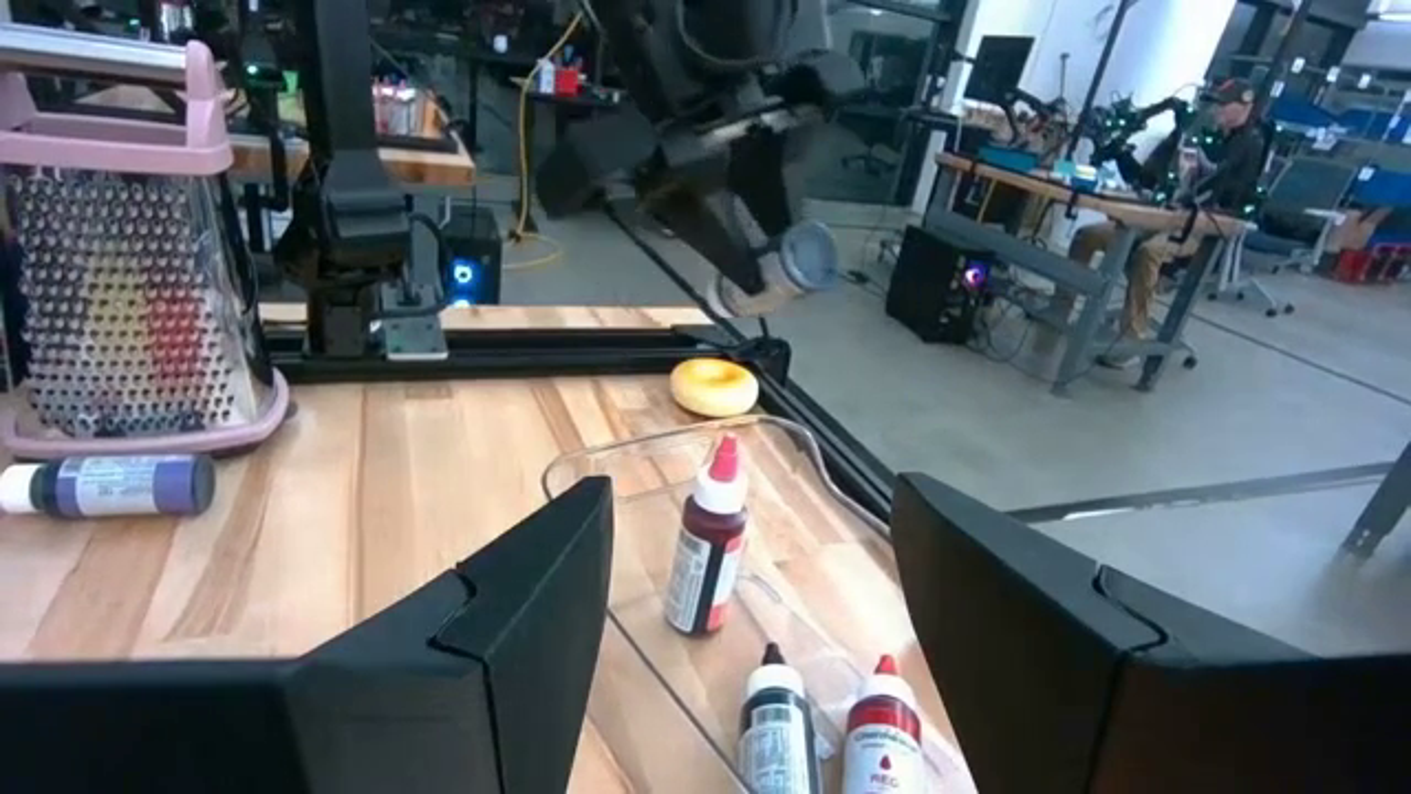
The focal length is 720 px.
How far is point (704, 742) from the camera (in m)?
0.352
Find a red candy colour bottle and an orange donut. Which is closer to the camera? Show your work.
Red candy colour bottle: pixel (885, 764), depth ≈ 31.7 cm
Orange donut: pixel (713, 384), depth ≈ 66.2 cm
Depths: 31.7 < 66.2
Answer: red candy colour bottle
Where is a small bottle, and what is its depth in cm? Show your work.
Pixel: (144, 484)
Endpoints: (107, 456), (108, 514)
Size in the image = √((108 - 107)² + (514 - 456)²) = 58 px
Physical size ≈ 3.3 cm
Depth = focal length × physical size / size in the image = 720 × 3.3 / 58 = 41.0 cm
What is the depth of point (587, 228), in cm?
445.8
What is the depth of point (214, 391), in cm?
47.4
